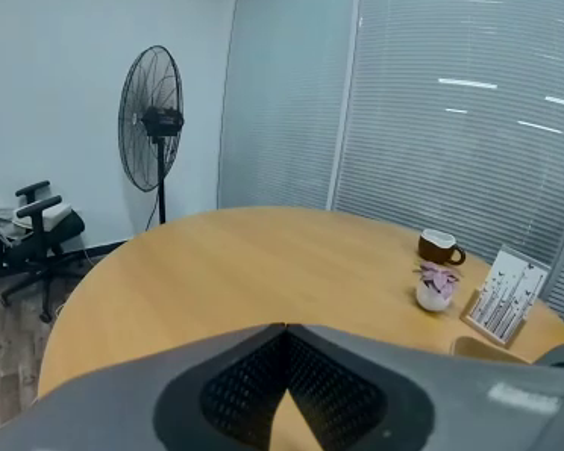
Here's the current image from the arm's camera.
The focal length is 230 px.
> Let me know the depth of the surface at column 334, row 17. Measure in cm.
90.7 cm
> Q: distance between the fan seen at column 152, row 126 and the surface at column 381, row 211? Measure in cm.
119.1 cm
> Find the distance between the surface at column 381, row 211 and the camera. Measure in cm.
103.2 cm
> hey which is further back, the fan seen at column 152, row 126 or the surface at column 284, row 70
the surface at column 284, row 70
> Give me the depth of the surface at column 466, row 211. Measure in cm.
78.2 cm
